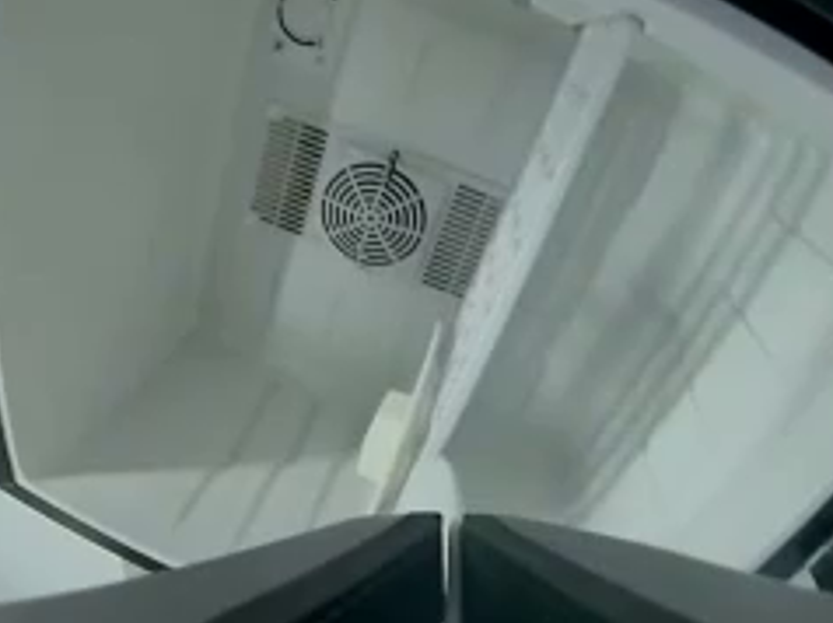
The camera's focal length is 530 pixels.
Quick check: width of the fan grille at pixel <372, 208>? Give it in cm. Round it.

Approx. 8 cm

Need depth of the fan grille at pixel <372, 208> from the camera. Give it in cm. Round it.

Approx. 39 cm

